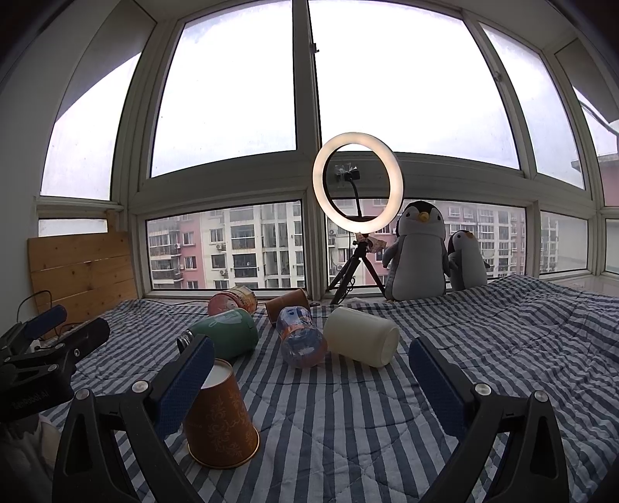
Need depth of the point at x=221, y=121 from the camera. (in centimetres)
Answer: ~68 centimetres.
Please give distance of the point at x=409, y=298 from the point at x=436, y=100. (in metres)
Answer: ~0.74 metres.
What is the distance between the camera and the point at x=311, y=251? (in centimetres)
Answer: ~71 centimetres.
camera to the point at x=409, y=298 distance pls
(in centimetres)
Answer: ~61 centimetres.
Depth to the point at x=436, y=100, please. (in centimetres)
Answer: ~63 centimetres.
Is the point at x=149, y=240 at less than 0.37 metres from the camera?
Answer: Nope.
